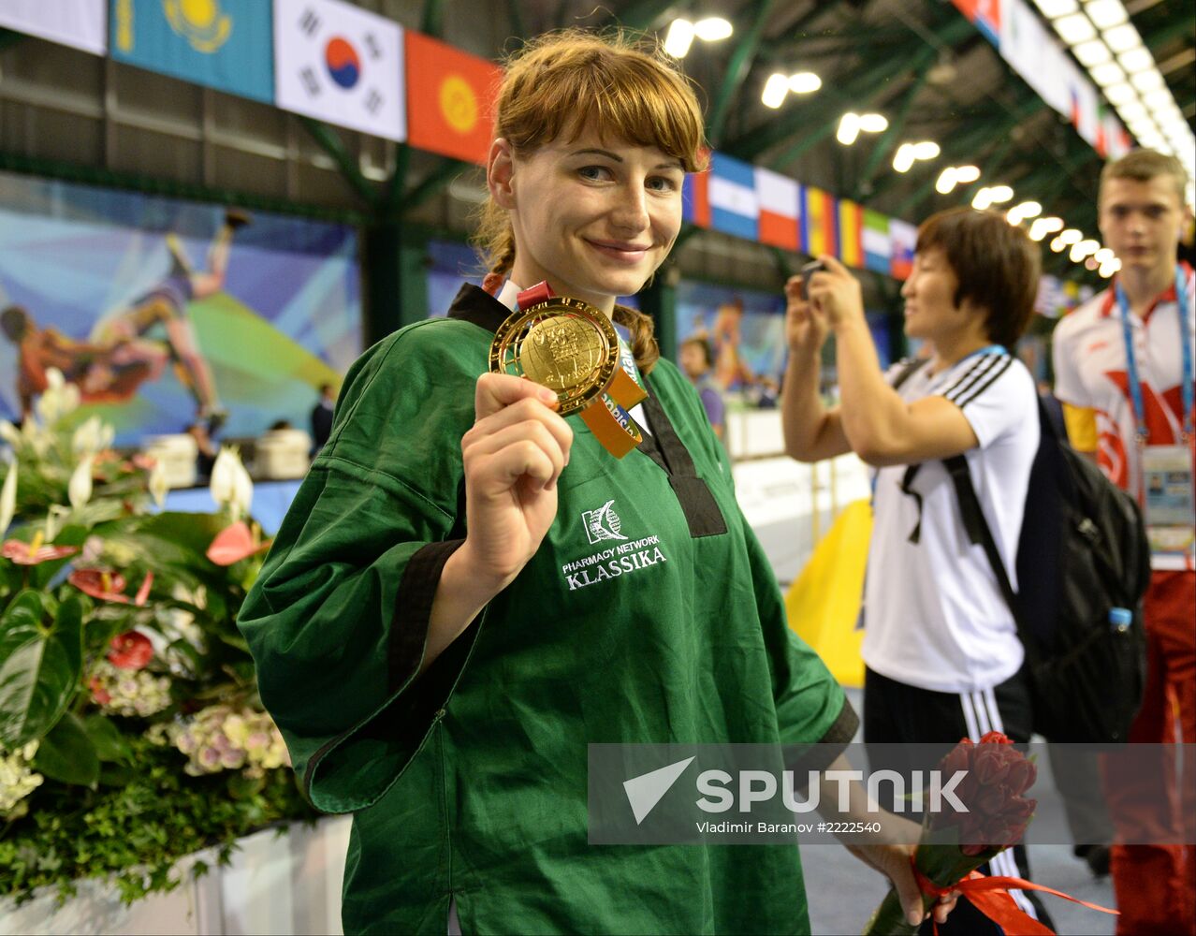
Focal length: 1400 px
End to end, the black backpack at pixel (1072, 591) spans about 51 cm.
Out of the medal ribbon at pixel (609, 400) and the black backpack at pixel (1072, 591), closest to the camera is the medal ribbon.
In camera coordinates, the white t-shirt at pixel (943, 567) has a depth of 197 cm.
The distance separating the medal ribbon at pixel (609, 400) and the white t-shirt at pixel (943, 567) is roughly 97 cm.
